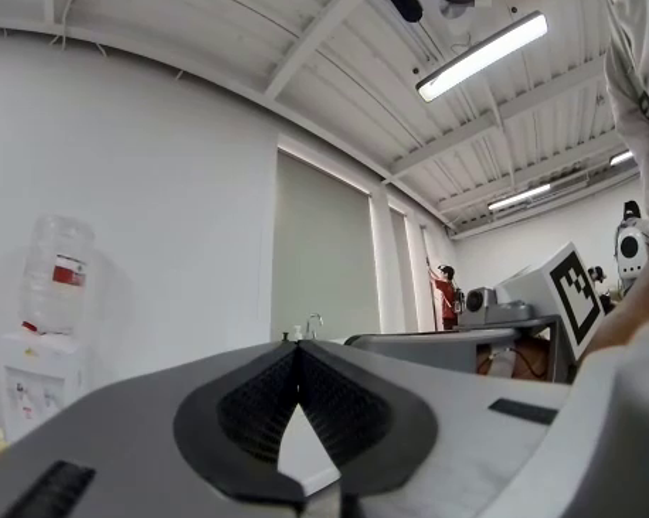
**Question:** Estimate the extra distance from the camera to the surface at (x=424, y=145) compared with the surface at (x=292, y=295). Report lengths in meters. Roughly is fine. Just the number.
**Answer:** 0.8

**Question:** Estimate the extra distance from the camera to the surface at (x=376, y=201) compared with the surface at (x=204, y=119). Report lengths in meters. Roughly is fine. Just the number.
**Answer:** 1.6

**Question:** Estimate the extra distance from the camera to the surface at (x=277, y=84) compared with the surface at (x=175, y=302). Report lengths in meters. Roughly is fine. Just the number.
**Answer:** 0.4

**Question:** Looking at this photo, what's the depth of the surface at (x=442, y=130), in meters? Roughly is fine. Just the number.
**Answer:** 2.2

